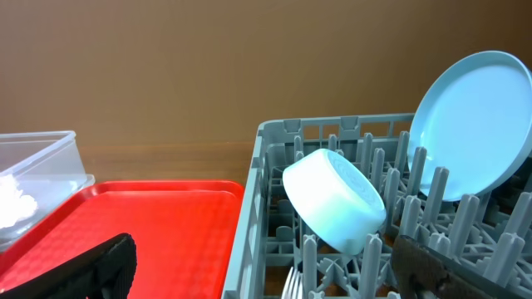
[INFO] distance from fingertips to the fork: 17.7 cm.
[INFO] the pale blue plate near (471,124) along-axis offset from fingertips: 26.2 cm.
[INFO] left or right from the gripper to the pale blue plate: Right.
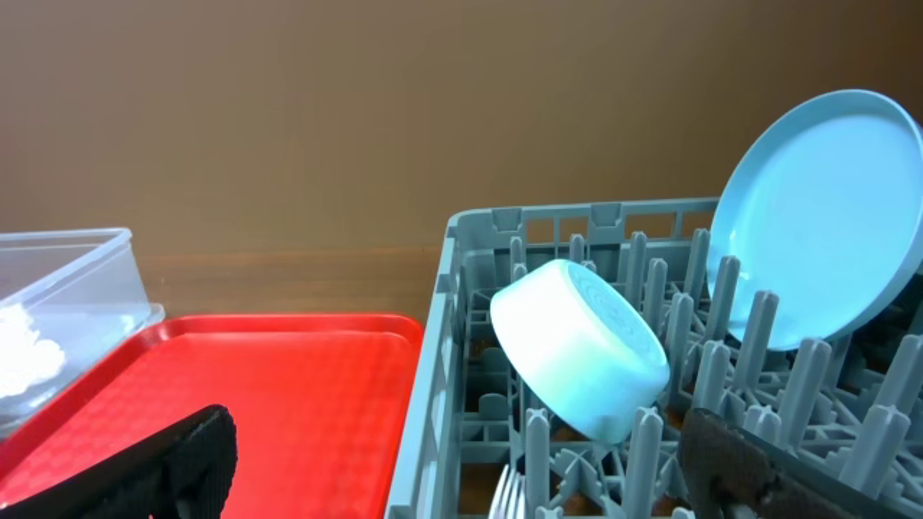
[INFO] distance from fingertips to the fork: 18.0 cm.
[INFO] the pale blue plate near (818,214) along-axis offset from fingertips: 26.3 cm.
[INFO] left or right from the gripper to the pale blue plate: Right.
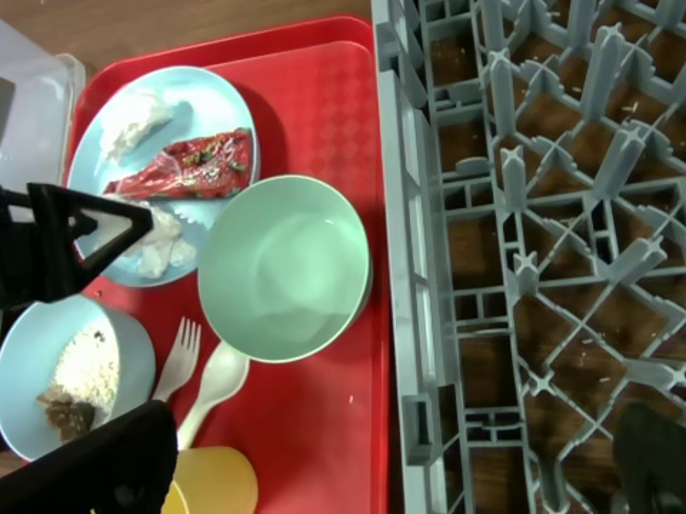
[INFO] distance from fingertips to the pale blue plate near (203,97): 37.3 cm.
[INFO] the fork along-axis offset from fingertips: 21.4 cm.
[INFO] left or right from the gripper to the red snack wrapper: Left.
